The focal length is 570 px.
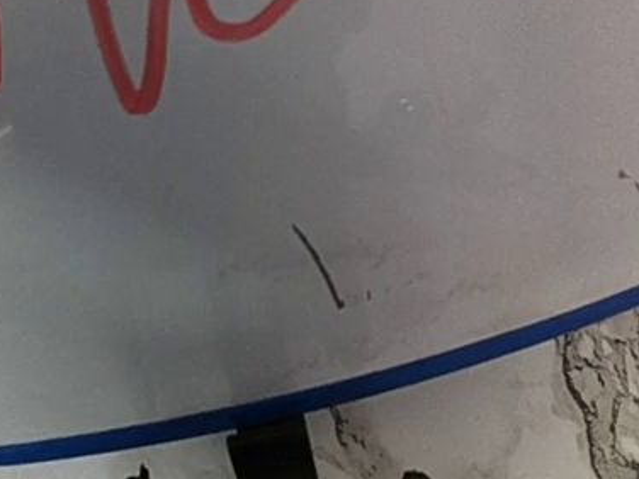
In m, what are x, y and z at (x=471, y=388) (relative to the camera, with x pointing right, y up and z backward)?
(0.036, -0.035, -0.130)

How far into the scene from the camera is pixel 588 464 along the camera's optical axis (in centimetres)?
12.7

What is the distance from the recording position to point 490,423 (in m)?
0.128

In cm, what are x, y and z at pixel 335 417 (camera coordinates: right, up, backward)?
(0.4, -4.1, -12.7)

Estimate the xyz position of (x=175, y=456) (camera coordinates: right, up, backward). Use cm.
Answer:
(-3.3, -5.1, -12.5)

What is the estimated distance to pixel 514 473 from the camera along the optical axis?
0.126m

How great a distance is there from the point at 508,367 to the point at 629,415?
3.7cm

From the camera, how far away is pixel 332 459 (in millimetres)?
126

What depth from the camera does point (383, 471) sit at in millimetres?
125

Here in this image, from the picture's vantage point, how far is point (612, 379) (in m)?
0.131

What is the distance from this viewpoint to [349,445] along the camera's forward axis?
12.6 centimetres

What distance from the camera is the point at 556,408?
12.9 cm

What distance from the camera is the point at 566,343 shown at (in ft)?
0.434
